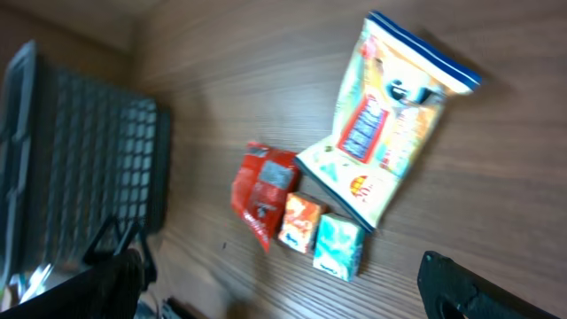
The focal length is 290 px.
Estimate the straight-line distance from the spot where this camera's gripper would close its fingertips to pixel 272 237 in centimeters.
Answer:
37.9

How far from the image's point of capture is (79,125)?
0.543 meters

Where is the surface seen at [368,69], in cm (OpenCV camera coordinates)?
(10.1, -10.2, 32.8)

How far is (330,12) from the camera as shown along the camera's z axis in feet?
1.401

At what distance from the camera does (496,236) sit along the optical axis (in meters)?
0.279

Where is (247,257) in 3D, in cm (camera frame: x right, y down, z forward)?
(-5.7, 17.0, 49.2)

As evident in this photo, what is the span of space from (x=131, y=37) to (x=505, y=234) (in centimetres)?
103.7

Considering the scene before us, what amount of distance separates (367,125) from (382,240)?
0.464ft

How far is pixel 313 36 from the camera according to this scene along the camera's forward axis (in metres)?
0.444

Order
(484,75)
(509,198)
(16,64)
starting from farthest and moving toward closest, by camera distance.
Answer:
1. (16,64)
2. (484,75)
3. (509,198)

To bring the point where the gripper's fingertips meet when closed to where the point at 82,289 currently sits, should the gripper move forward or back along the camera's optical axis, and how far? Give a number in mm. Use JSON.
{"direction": "back", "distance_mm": 27}

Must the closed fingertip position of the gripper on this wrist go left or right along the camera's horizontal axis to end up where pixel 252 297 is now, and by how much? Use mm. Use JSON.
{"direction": "left", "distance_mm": 46}

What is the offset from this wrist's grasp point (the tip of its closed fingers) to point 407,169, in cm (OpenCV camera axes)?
(14.3, -2.2, 22.8)

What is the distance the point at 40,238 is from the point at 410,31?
666 millimetres

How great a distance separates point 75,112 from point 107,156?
0.331 feet

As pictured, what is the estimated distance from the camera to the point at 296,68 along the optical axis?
0.459m

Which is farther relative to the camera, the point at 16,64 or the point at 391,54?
the point at 16,64

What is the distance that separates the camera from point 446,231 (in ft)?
1.006

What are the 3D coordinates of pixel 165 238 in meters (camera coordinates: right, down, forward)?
(-0.269, 0.187, 0.666)

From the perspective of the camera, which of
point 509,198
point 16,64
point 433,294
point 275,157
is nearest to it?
point 433,294

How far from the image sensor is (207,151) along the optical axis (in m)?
0.591

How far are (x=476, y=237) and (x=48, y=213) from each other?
2.127 ft

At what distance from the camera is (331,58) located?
1.374 ft

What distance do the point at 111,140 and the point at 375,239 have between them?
0.540 metres

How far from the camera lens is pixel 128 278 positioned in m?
0.087

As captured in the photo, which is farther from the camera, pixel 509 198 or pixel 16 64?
pixel 16 64

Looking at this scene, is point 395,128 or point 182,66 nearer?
point 395,128
